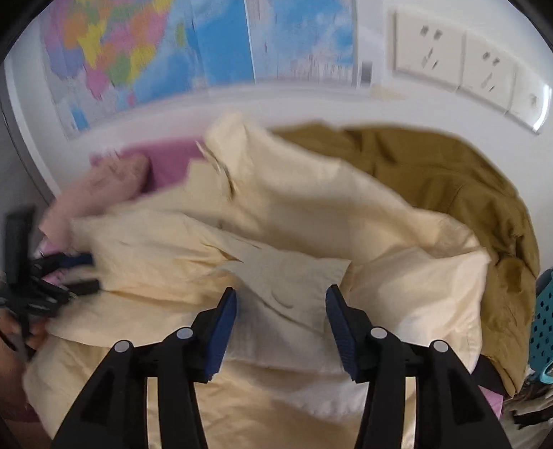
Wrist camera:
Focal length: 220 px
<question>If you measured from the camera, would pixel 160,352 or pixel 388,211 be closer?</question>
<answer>pixel 160,352</answer>
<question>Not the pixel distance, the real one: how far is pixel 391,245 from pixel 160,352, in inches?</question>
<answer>6</answer>
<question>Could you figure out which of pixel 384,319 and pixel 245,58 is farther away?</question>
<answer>pixel 245,58</answer>
